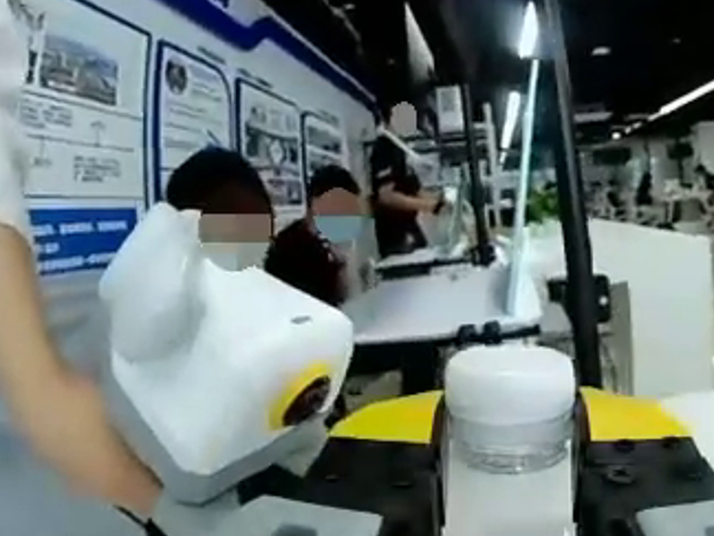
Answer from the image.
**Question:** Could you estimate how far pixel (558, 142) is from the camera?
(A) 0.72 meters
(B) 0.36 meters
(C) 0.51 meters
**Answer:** C

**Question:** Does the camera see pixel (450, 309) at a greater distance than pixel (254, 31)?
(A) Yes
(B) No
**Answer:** B

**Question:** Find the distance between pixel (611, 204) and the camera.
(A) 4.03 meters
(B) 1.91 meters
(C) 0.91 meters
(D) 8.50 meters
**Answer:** A

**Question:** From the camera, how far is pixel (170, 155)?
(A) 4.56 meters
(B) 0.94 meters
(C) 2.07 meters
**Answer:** C

